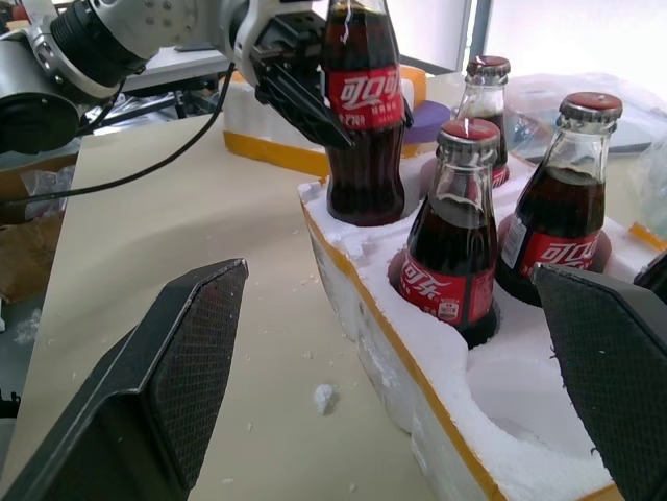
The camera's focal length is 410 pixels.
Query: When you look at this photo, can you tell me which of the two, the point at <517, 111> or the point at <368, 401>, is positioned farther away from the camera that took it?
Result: The point at <517, 111>
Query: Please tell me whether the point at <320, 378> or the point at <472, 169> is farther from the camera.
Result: The point at <320, 378>
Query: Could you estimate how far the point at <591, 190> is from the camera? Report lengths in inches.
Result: 8.2 inches
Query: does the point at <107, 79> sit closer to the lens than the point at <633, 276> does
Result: Nope
